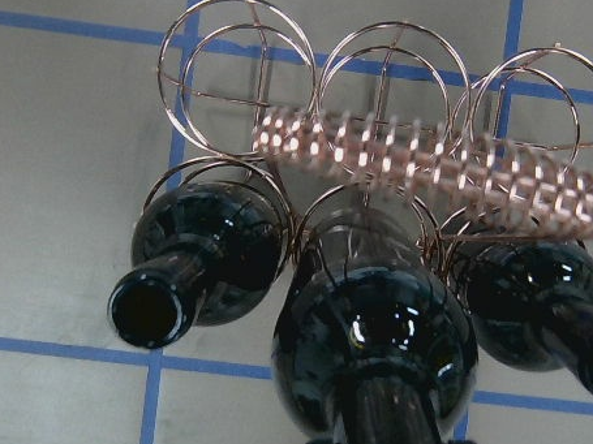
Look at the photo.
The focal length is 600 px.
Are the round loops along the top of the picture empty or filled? Empty
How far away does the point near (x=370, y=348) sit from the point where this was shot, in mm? 173 mm
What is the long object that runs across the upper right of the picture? It is a shiny, copper-coloured coil of wire.
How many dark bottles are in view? Three
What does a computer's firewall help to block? Unwanted network traffic
